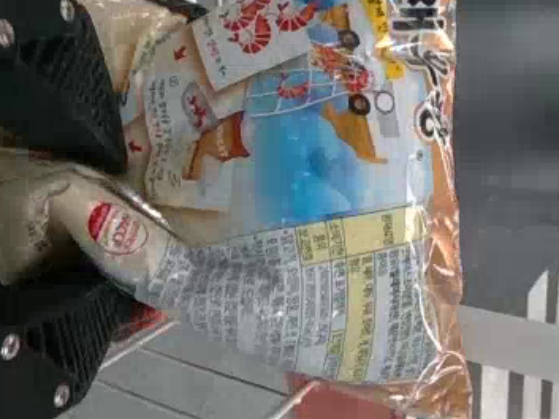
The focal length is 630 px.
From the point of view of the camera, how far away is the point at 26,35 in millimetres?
135

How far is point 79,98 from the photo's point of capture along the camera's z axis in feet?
0.507

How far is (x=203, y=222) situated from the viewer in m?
0.177

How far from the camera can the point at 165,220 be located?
180 mm

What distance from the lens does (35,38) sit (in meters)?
0.137

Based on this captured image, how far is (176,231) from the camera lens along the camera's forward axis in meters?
0.179

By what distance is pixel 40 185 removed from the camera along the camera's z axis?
0.540 ft

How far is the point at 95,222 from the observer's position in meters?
0.167

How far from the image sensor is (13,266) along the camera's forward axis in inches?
6.62
